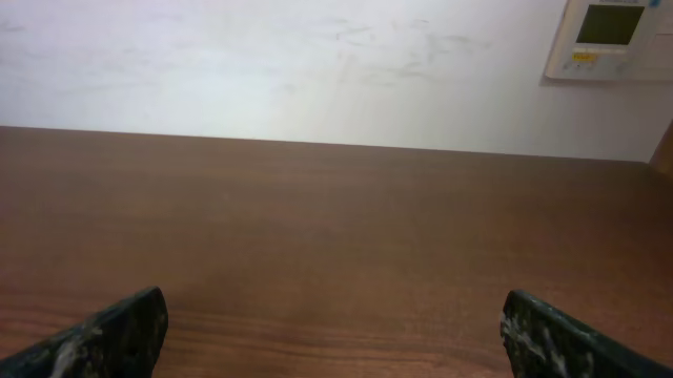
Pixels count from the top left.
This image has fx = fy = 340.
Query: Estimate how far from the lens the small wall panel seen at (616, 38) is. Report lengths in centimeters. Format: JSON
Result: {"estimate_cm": 51.6}
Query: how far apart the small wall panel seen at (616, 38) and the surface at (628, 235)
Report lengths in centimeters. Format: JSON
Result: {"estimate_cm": 30.8}
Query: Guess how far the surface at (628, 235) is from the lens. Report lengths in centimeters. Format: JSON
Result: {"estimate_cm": 43.0}
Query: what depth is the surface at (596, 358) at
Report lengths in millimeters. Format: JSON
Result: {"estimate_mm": 63}
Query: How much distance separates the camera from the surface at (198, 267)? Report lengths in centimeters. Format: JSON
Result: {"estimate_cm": 34.8}
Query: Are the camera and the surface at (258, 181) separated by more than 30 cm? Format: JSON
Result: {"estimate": true}
